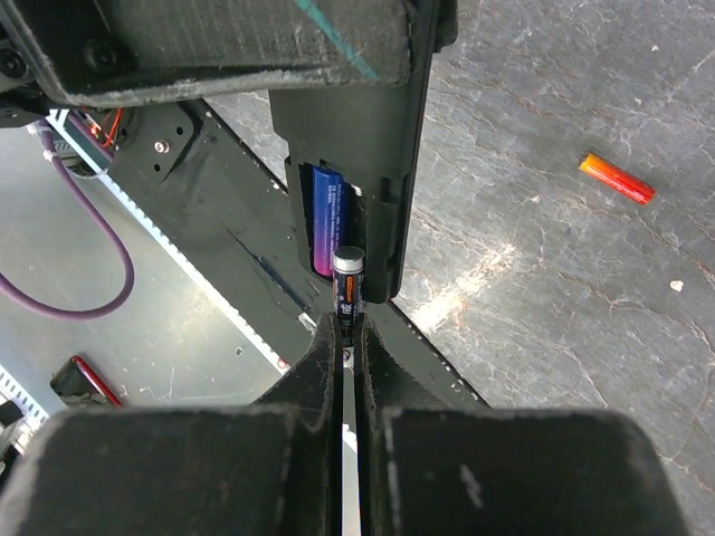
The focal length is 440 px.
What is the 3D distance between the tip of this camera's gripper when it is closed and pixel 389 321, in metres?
0.191

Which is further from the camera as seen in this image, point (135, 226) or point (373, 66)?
point (135, 226)

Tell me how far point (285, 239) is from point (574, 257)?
0.677ft

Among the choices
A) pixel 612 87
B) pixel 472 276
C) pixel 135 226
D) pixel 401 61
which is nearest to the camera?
pixel 401 61

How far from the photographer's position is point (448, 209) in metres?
0.294

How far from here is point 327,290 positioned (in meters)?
0.346

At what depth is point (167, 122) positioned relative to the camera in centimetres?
33.8

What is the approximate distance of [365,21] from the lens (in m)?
0.072

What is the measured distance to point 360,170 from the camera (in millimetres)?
102

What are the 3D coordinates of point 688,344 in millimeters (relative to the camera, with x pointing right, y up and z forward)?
(209, -47, 270)

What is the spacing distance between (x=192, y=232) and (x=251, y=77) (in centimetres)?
30.9

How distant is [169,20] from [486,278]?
254mm

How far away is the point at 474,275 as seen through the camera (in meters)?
0.303

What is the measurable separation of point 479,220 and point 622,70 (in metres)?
0.113

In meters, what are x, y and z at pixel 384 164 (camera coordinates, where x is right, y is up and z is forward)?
(0.006, 0.023, 0.097)

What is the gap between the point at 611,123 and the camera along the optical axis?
246mm

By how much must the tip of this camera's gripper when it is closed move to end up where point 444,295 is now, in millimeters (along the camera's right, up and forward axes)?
(66, -1, 166)

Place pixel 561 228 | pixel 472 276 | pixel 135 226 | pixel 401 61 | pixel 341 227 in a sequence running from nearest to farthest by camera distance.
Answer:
pixel 401 61
pixel 341 227
pixel 561 228
pixel 472 276
pixel 135 226

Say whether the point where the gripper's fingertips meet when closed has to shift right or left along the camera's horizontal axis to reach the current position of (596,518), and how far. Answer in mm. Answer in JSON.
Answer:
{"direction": "right", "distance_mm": 19}

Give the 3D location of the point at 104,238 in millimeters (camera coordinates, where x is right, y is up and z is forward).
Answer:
(-240, 29, 415)

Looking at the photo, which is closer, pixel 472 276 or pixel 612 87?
pixel 612 87

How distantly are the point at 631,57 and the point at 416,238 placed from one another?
16.0cm

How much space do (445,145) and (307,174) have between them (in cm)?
18.7

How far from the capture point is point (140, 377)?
0.461 m

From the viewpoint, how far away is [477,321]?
31.3 centimetres

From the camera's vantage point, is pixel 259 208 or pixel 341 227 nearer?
pixel 341 227

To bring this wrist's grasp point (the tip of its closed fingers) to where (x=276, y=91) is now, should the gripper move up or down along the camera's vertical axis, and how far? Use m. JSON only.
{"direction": "up", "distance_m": 0.059}
